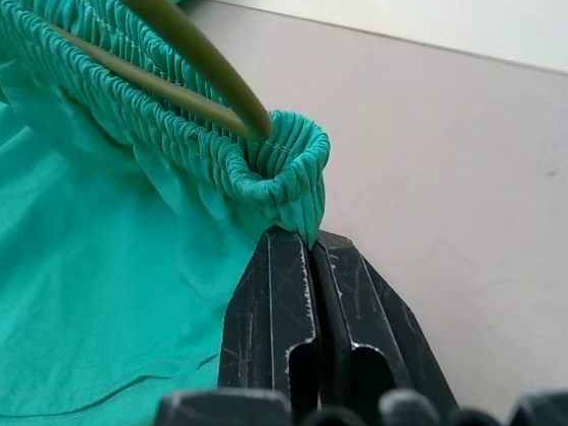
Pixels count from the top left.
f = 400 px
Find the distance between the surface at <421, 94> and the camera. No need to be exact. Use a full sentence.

The range from the camera to the surface at <421, 94> is 22 centimeters.

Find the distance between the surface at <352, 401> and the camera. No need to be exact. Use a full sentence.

The range from the camera to the surface at <352, 401> is 6 centimeters.

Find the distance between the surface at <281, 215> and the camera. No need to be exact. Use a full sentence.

The range from the camera to the surface at <281, 215> is 8 centimeters.

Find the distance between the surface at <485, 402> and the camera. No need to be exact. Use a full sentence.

The range from the camera to the surface at <485, 402> is 13 centimeters.

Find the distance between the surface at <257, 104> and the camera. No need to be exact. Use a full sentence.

The range from the camera to the surface at <257, 104> is 7 centimeters.

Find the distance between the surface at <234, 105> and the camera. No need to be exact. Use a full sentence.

The range from the camera to the surface at <234, 105> is 7 centimeters.

